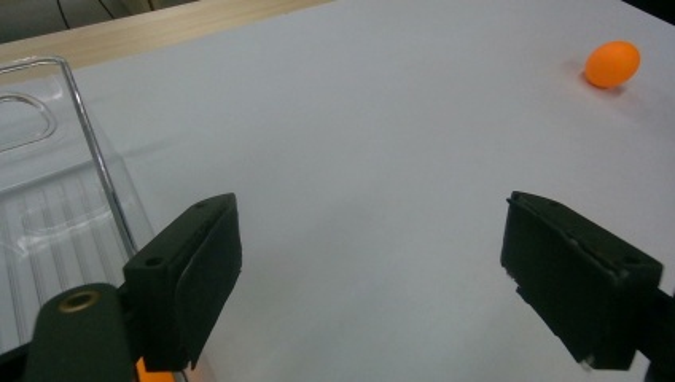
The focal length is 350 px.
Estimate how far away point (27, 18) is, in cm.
104.1
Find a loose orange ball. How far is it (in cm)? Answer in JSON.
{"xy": [613, 66], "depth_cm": 30.6}
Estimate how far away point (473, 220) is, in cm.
23.0
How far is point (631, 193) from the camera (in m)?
0.257
